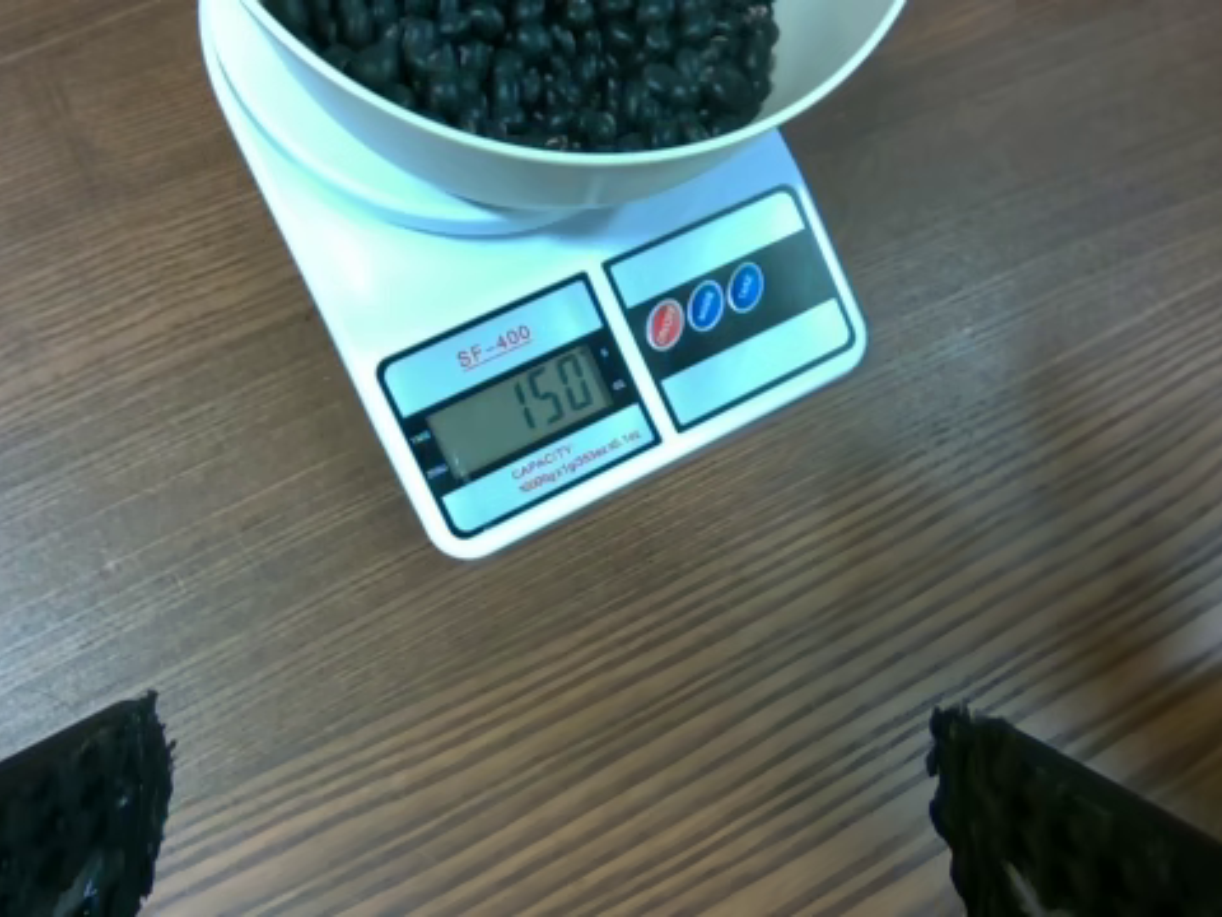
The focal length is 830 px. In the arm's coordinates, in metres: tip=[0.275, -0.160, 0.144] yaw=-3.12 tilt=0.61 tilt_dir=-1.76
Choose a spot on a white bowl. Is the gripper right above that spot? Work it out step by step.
White bowl: pixel (484, 169)
Where the gripper would land: (492, 642)
Offset right in the picture ≈ -0.009 m
Offset up in the picture ≈ 0.105 m
Picture right, in the arm's axes = (cos(yaw), sin(yaw)) = (cos(-3.12), sin(-3.12)) = (-1.000, -0.022)
Picture up, in the arm's axes = (-sin(yaw), cos(yaw)) = (0.022, -1.000)
Move = offset right × picture right + offset up × picture up = -0.009 × (-1.000, -0.022) + 0.105 × (0.022, -1.000) = (0.011, -0.105) m
New position = tip + move = (0.275, -0.160) + (0.011, -0.105) = (0.286, -0.265) m
Length of the move = √(0.011² + (-0.105)²) = 0.106 m
Lined up (within 0.02 m)? 0.106 ≥ 0.02, so no
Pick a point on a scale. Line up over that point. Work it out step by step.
Scale: pixel (563, 345)
Where the gripper would land: (492, 642)
Offset right in the picture ≈ 0.018 m
Offset up in the picture ≈ 0.087 m
Picture right, in the arm's axes = (cos(yaw), sin(yaw)) = (cos(-3.12), sin(-3.12)) = (-1.000, -0.022)
Picture up, in the arm's axes = (-sin(yaw), cos(yaw)) = (0.022, -1.000)
Move = offset right × picture right + offset up × picture up = 0.018 × (-1.000, -0.022) + 0.087 × (0.022, -1.000) = (-0.016, -0.087) m
New position = tip + move = (0.275, -0.160) + (-0.016, -0.087) = (0.259, -0.247) m
Length of the move = √((-0.016)² + (-0.087)²) = 0.088 m
Lined up to begin with (within 0.02 m)? 0.088 ≥ 0.02, so no
